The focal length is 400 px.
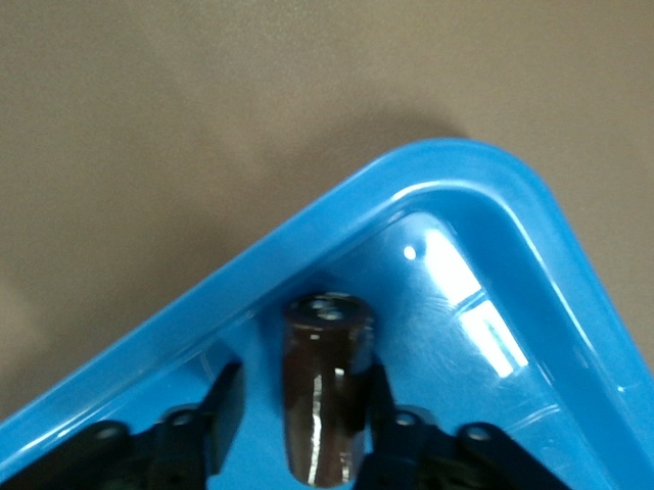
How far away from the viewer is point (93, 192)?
0.137 m

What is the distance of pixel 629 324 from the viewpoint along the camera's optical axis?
0.151m

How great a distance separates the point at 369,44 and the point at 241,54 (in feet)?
0.133

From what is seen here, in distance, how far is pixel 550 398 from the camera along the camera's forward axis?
0.157 m

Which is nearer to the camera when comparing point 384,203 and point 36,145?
point 384,203

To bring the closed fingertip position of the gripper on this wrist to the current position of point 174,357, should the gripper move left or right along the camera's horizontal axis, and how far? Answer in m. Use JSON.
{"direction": "left", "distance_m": 0.037}

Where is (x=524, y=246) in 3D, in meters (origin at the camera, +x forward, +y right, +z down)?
(0.113, 0.056, -0.001)

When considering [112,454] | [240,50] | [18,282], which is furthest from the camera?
[18,282]

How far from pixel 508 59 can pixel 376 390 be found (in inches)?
4.62

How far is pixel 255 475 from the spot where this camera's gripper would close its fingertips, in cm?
3.9

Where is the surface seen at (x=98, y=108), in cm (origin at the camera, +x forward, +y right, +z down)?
(12.9, -7.6, -4.6)

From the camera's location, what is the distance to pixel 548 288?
117 millimetres

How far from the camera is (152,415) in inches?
6.20

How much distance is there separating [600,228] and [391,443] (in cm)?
10.7

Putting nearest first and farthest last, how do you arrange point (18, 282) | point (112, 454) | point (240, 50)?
point (112, 454)
point (240, 50)
point (18, 282)

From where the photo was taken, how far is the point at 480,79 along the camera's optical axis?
0.127m

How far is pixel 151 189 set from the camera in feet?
0.448

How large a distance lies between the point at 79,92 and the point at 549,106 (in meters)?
0.154

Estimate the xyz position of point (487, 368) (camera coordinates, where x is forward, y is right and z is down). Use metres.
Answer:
(0.153, 0.061, 0.046)

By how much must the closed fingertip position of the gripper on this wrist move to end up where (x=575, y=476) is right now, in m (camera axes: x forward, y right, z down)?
(0.003, 0.115, 0.034)

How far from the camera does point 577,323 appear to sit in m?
0.117

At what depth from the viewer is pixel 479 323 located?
14.8 cm

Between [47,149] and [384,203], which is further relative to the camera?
[47,149]

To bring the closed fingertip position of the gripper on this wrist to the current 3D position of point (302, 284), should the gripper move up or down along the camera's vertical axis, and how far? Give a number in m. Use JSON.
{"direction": "up", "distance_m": 0.050}

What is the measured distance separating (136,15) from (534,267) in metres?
0.144

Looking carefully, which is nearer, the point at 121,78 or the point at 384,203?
the point at 384,203

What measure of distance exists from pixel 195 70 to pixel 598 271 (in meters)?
0.158
